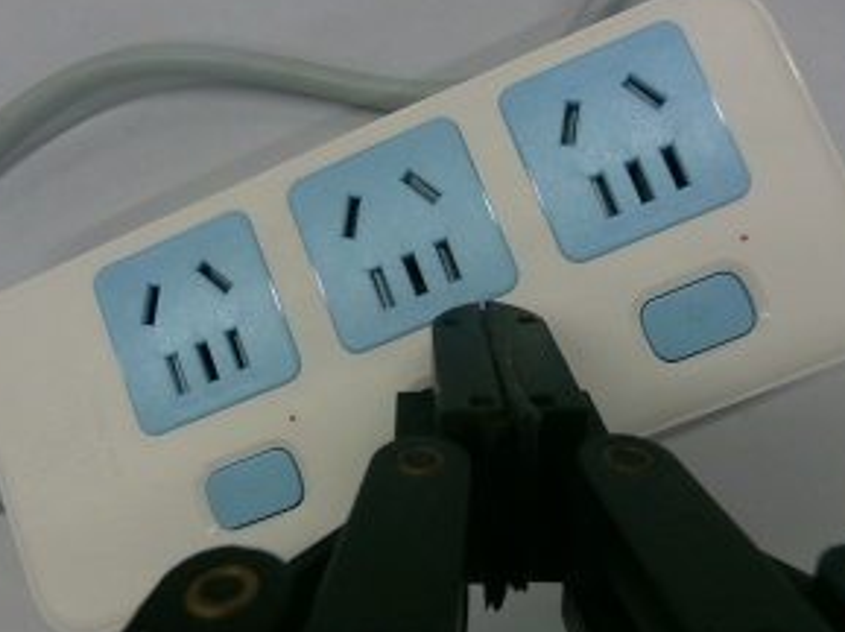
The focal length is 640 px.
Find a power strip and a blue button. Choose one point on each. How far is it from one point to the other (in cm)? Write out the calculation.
Power strip: at (612, 188), depth ≈ 11.0 cm
Blue button: at (697, 317), depth ≈ 10.7 cm
Gap across the image ≈ 2.6 cm
Depth gap = 11.0 − 10.7 = 0.3 cm
Straight-line distance = √(gap across the image² + depth gap²) = √(2.6² + 0.3²) = 2.6 cm
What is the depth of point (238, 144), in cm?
15.2
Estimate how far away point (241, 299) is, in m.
0.12
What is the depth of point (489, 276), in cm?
11.2
